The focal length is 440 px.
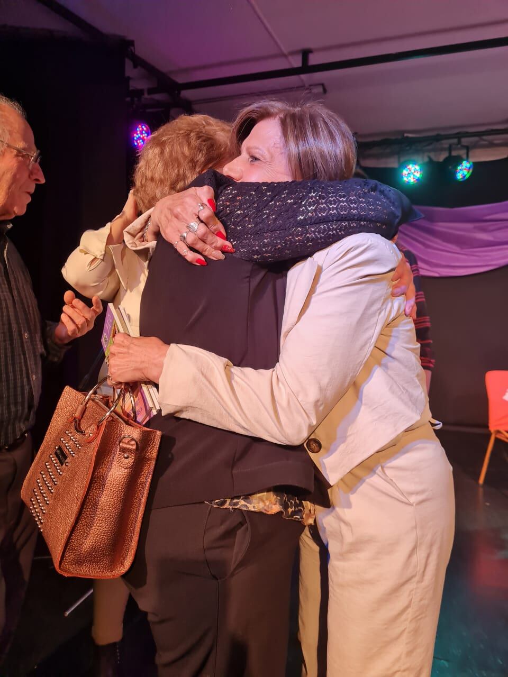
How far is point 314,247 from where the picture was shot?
844 mm

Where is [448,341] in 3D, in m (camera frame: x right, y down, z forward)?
(2.51, 0.04, 5.69)

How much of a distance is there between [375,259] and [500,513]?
3.23 meters

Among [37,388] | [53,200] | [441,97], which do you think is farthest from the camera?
[441,97]

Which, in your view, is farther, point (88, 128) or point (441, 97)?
point (441, 97)

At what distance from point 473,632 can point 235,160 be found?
7.50 ft

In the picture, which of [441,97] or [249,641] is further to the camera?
[441,97]

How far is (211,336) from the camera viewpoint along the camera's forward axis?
851mm

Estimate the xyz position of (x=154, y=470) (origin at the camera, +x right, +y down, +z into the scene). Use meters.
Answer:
(-0.19, 0.25, 0.85)

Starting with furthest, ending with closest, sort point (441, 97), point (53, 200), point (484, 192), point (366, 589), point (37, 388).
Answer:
point (484, 192) → point (441, 97) → point (53, 200) → point (37, 388) → point (366, 589)

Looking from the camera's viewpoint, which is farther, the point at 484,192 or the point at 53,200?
the point at 484,192

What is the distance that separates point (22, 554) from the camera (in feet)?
5.52

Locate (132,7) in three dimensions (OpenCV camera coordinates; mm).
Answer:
(-810, -2198, 2930)

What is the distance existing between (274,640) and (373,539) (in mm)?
295

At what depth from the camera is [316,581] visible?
1.26 m

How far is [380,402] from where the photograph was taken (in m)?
0.94

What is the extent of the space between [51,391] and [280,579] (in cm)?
254

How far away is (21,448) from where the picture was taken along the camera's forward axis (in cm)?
158

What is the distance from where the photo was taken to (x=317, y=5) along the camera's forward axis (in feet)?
9.55

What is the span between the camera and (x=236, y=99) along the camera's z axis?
456cm

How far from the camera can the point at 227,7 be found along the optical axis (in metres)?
2.96

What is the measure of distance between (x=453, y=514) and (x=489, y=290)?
17.0 ft

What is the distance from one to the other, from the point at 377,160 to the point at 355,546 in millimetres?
5662
